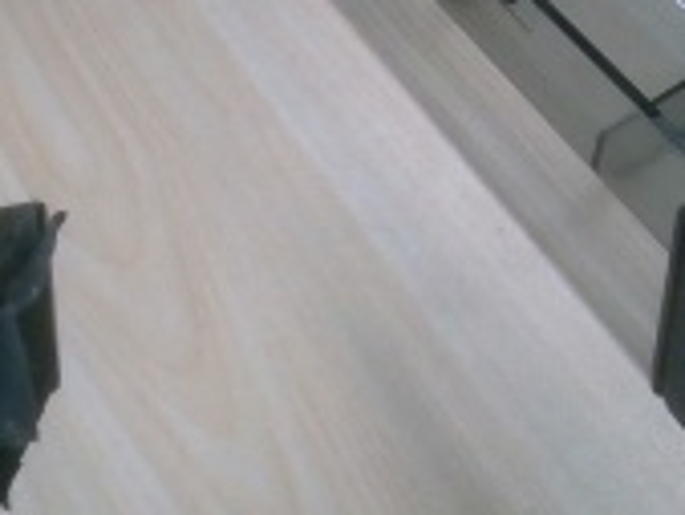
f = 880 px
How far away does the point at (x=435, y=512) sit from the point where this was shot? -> Around 17.1 centimetres.
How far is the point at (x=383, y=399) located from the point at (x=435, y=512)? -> Around 2.4 centimetres.
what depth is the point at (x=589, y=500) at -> Around 16.9 centimetres.
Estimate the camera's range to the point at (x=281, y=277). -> Around 19.3 centimetres.
